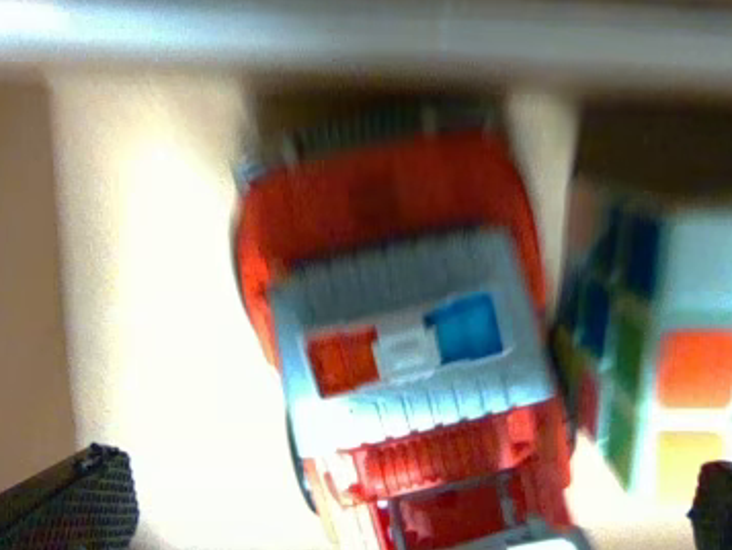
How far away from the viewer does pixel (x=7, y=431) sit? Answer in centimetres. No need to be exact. 18
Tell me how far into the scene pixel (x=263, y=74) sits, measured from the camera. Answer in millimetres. 157
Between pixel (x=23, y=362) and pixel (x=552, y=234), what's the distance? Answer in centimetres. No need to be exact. 14
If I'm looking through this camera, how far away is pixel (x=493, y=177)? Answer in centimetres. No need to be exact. 12
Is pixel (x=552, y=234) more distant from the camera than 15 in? no
